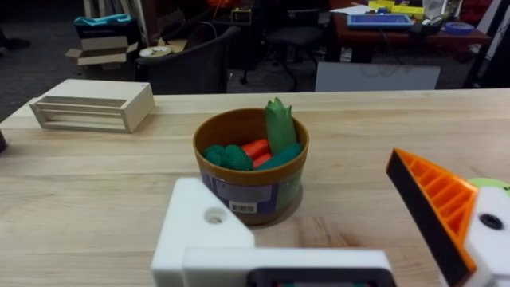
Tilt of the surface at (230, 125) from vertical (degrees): 3
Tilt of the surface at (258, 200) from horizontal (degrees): 86
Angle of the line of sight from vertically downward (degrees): 55
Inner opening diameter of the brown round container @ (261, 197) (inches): 5.1
